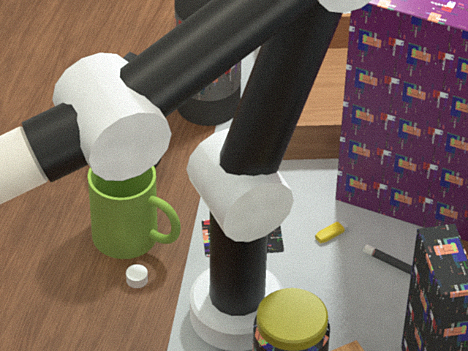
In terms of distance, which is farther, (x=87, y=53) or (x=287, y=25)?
(x=87, y=53)

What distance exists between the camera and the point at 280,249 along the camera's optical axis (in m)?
1.796

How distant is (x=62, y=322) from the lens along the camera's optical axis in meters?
1.724

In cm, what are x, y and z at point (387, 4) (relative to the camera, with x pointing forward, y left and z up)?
(163.5, -15.1, 16.9)

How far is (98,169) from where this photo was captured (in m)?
1.382

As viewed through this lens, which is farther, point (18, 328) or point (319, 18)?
point (18, 328)

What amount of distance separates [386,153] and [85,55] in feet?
1.440

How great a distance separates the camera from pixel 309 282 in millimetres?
1765

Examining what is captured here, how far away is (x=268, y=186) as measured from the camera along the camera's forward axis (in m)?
1.544

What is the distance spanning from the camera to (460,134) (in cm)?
170.5

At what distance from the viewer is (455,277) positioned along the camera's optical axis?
5.028 feet

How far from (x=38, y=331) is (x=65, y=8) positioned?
1.688ft

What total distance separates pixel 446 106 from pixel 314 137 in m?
0.222

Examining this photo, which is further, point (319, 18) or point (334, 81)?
point (334, 81)

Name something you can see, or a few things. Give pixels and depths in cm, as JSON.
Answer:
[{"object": "mug", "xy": [128, 216], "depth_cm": 173.9}, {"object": "jar", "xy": [291, 322], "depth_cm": 153.0}]

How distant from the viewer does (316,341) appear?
5.011 ft

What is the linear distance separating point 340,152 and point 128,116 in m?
0.483

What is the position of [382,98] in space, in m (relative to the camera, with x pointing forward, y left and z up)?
(1.715, -0.153, 0.080)
